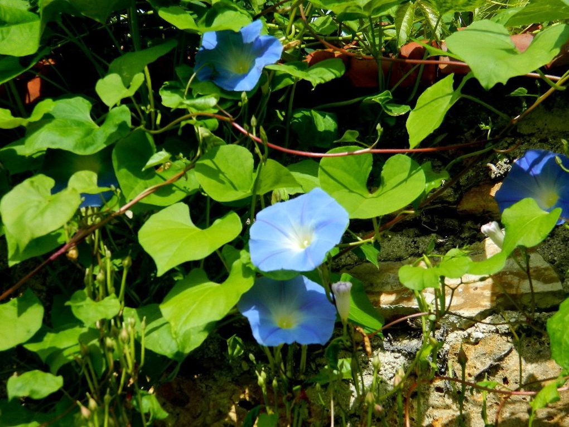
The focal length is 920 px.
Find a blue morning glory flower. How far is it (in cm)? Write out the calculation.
Position in the image: (297, 233)
Edge pixels: (251, 257), (343, 209)
Span in pixels = sqrt((343 - 251)^2 + (257 - 209)^2) = 104 px
True span ≈ 7.7 cm
Depth = focal length * true span / span in pixels = 920 * 7.7 / 104 = 68.1 cm
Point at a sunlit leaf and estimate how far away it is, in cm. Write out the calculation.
Position in the image: (183, 236)
Edge pixels: (140, 242), (242, 227)
Span in pixels = sqrt((242 - 140)^2 + (242 - 227)^2) = 103 px
True span ≈ 7.5 cm
Depth = focal length * true span / span in pixels = 920 * 7.5 / 103 = 67.0 cm
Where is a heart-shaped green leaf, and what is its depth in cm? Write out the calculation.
Position in the image: (356, 183)
Edge pixels: (318, 176), (424, 188)
Span in pixels = sqrt((424 - 318)^2 + (188 - 176)^2) = 107 px
True span ≈ 8.4 cm
Depth = focal length * true span / span in pixels = 920 * 8.4 / 107 = 72.2 cm
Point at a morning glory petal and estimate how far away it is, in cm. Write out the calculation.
Position in the image: (288, 312)
Edge pixels: (237, 304), (335, 318)
Span in pixels = sqrt((335 - 237)^2 + (318 - 304)^2) = 99 px
True span ≈ 7.4 cm
Depth = focal length * true span / span in pixels = 920 * 7.4 / 99 = 68.8 cm
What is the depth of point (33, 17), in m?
0.762
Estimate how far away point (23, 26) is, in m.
0.760
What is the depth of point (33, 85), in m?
0.812
